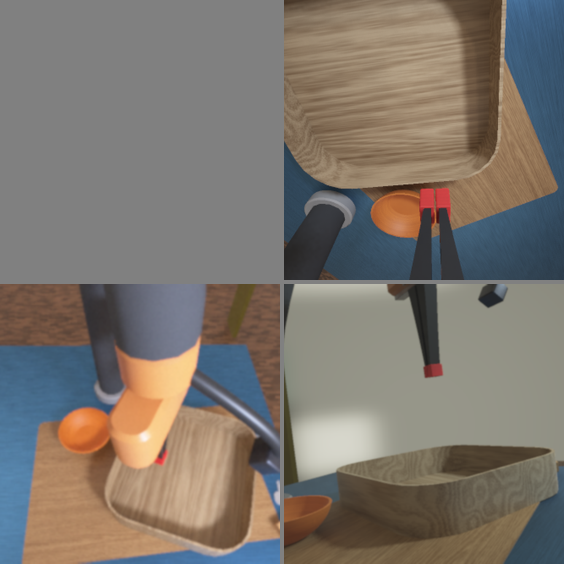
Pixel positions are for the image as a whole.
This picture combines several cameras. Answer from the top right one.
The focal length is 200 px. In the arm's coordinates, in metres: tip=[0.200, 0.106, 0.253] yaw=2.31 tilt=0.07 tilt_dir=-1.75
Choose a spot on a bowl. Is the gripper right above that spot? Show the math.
Bowl: at (398, 213)
Spot straight below the gripper: (437, 108)
Offset right in the image ≈ -0.079 m
Offset up in the image ≈ -0.222 m
Image right, in the arm's axes = (cos(yaw), sin(yaw)) = (cos(2.31), sin(2.31)) = (-0.674, 0.739)
Image up, in the arm's axes = (-sin(yaw), cos(yaw)) = (-0.739, -0.674)
Move = offset right × image right + offset up × image up = -0.079 × (-0.674, 0.739) + (-0.222) × (-0.739, -0.674) = (0.217, 0.091) m
Goal = tip + move = (0.200, 0.106) + (0.217, 0.091) = (0.417, 0.197) m
Distance to move = √(0.217² + 0.091²) = 0.235 m
Lined up (within 0.02 m)? 0.235 ≥ 0.02, so no
